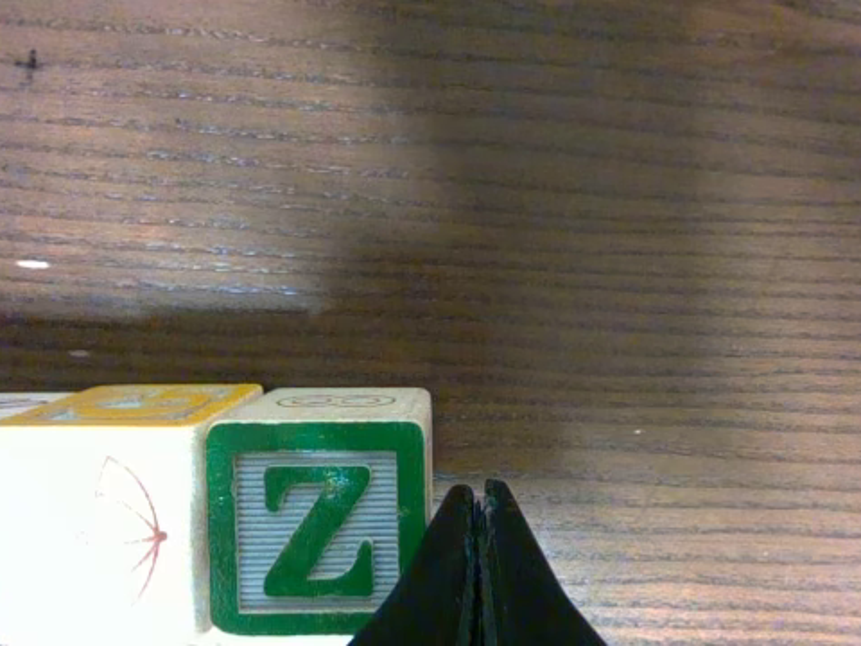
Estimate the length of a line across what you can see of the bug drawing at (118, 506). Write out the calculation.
Physical span ≈ 1.6 cm
Endpoints: (100, 469), (153, 575)
Span in the image = √((153 − 100)² + (575 − 469)²) = 119 px
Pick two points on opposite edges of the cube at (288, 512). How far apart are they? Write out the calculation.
Physical span ≈ 3.0 cm
Endpoints: (209, 514), (430, 509)
Span in the image = √((430 − 209)² + (514 − 509)²) = 221 px
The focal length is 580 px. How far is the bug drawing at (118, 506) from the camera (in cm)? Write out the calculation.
Distance = focal length × physical span / span in the image = 580 × 1.6 / 119 = 7.8 cm
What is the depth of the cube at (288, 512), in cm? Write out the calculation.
Distance = focal length × physical span / span in the image = 580 × 3.0 / 221 = 7.9 cm
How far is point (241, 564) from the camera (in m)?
0.078
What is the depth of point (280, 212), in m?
0.106
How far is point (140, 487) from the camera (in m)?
0.076
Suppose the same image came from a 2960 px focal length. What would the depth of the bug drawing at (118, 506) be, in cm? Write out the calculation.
Distance = focal length × physical span / span in the image = 2960 × 1.6 / 119 = 39.8 cm
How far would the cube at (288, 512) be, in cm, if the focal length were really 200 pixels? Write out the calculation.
Distance = focal length × physical span / span in the image = 200 × 3.0 / 221 = 2.7 cm
